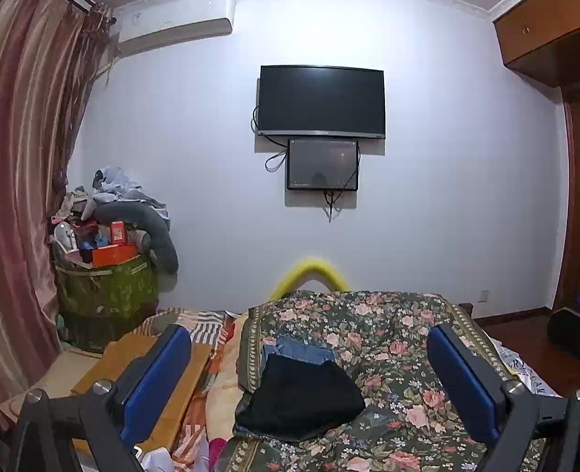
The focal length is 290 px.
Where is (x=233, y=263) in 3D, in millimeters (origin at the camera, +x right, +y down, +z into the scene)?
(-351, 167, 1724)

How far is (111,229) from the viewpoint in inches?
52.32

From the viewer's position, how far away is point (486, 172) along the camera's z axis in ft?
5.20

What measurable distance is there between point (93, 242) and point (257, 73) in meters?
1.40

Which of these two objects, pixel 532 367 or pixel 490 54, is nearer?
pixel 532 367

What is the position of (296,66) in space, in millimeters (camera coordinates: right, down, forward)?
(23, -999, 1466)

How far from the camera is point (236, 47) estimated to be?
151.0 centimetres

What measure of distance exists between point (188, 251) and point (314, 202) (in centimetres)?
83.5

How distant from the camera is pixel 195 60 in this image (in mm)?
1528

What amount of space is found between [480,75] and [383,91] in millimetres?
873

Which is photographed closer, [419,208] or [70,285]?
[70,285]

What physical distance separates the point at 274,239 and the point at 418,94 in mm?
1306

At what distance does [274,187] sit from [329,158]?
0.36 m

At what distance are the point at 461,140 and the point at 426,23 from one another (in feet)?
3.01

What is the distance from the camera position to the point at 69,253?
1.26 metres

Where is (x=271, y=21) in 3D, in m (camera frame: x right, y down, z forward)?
(-0.144, -1.401, 1.473)

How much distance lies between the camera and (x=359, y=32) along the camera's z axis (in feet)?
4.82

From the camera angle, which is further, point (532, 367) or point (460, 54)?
point (460, 54)

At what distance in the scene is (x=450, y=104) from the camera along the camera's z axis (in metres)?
1.52

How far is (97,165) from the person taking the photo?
64.49 inches

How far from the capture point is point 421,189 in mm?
1622
